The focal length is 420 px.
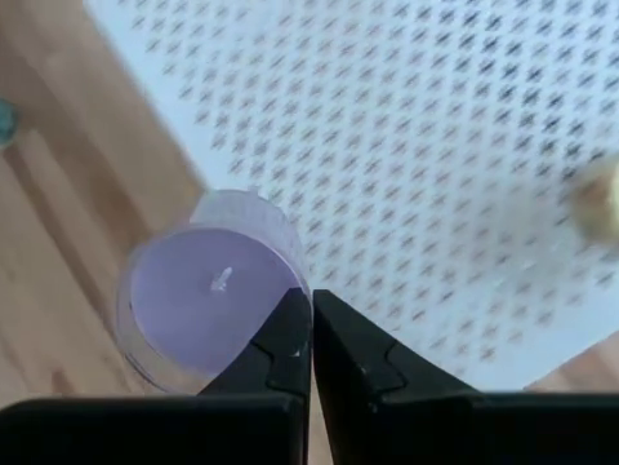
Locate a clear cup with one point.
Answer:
(210, 304)

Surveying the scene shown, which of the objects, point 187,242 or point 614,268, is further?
point 614,268

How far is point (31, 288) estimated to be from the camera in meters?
0.37

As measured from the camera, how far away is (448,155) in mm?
206

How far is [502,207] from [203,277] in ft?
0.51

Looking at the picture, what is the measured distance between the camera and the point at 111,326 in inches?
14.52

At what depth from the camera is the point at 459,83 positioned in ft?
0.68

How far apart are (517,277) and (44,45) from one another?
0.44 m

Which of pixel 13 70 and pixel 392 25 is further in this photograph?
pixel 13 70

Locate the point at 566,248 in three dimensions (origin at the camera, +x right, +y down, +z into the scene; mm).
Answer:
(119, 8, 202)

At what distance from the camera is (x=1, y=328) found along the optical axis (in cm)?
37.4

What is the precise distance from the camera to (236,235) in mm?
106

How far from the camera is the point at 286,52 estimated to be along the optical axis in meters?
0.21

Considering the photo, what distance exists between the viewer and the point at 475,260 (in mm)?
204

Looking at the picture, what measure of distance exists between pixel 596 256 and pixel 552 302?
0.03 metres

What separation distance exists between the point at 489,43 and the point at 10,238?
42.1 cm

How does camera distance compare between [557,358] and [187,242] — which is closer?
[187,242]

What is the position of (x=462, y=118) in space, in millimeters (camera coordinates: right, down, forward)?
(72, -54, 206)
